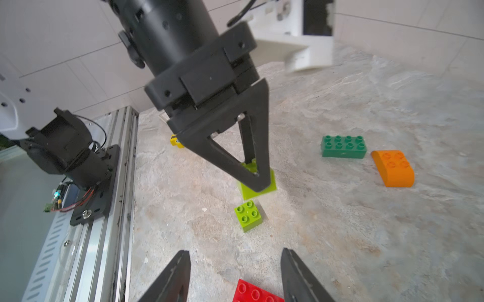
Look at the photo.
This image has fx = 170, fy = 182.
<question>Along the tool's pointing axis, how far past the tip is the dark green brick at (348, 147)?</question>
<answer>Roughly 20.6 centimeters</answer>
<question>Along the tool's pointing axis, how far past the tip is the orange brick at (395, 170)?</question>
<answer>Roughly 15.5 centimeters</answer>
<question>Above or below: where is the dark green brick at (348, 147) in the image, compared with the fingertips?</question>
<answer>Above</answer>
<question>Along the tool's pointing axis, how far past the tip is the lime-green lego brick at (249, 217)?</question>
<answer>Roughly 12.8 centimeters</answer>
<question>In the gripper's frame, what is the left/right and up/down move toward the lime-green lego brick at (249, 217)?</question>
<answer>2.1 centimeters to the right, 9.7 centimeters down</answer>
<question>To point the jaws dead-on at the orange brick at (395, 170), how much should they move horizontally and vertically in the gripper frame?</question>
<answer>23.5 centimeters to the right, 3.6 centimeters down</answer>
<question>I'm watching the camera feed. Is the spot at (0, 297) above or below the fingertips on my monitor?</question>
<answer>Below</answer>
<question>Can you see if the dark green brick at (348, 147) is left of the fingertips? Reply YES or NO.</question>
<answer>NO</answer>
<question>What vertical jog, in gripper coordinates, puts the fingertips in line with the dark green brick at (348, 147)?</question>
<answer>2.3 centimeters down</answer>
